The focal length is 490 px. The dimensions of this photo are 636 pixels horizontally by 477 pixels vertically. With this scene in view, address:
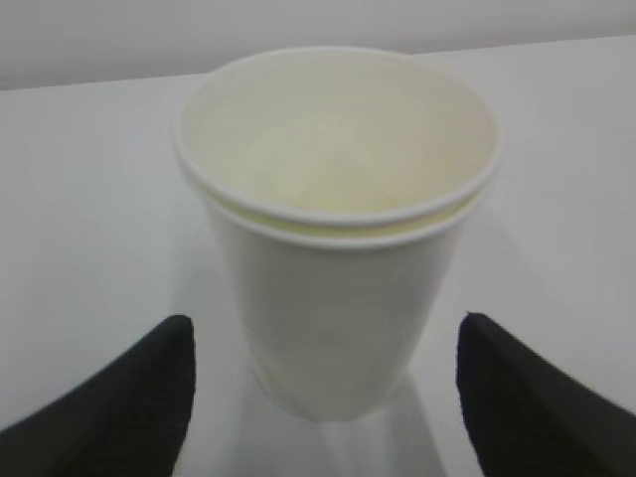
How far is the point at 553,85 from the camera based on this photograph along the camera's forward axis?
1.135 ft

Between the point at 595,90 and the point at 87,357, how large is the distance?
1.140ft

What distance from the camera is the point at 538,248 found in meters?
0.209

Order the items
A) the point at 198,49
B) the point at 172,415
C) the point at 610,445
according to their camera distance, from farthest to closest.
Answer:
the point at 198,49 > the point at 172,415 > the point at 610,445

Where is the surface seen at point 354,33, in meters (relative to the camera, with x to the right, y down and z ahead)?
(0.030, -0.155, 0.403)

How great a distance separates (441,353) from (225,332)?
0.244ft

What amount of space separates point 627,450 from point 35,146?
0.288 m

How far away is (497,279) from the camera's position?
19.4cm

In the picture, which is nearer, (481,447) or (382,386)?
(481,447)

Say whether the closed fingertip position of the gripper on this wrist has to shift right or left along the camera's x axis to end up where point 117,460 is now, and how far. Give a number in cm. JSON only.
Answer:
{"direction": "left", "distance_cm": 3.5}

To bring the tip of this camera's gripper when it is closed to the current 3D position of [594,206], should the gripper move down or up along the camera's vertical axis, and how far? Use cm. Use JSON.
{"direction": "up", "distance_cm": 3.9}

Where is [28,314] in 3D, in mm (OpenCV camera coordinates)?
(-102, 33, 174)

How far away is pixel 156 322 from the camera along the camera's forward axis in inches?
6.84

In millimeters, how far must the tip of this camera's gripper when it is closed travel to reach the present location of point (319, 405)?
37

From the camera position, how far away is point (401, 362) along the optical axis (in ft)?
0.535

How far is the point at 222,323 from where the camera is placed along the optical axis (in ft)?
0.568

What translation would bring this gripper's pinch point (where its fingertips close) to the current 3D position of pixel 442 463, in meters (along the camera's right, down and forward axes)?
(0.033, 0.036, 0.017)

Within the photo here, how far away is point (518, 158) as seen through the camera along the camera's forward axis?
26.9cm

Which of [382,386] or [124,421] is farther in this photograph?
[382,386]

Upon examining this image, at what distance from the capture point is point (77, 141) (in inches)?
10.75

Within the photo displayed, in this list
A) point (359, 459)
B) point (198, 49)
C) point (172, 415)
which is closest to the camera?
point (172, 415)

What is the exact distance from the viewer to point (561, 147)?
0.279 meters

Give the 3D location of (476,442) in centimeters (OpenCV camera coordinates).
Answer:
(3.5, 4.9, 10.9)

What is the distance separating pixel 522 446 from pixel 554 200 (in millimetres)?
177

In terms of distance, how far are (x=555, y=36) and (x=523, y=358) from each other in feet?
1.448

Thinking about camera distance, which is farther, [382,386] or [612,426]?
[382,386]

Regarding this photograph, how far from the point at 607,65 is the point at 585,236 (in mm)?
229
